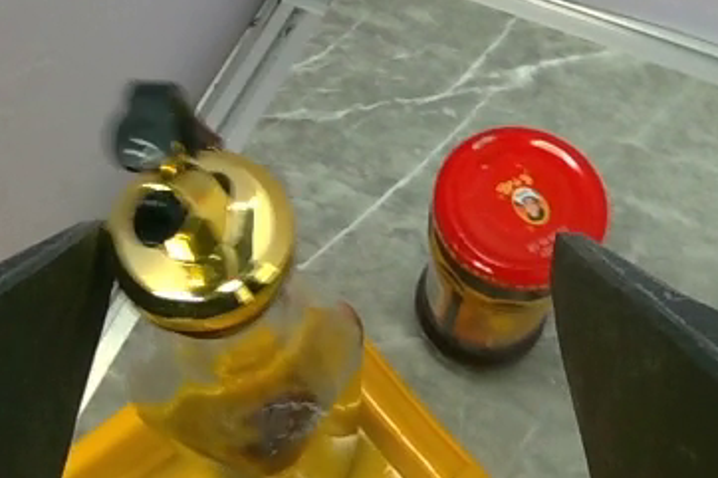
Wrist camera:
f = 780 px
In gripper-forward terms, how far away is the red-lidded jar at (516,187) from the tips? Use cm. 9.7 cm
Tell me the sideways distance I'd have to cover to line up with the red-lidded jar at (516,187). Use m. 0.063 m right
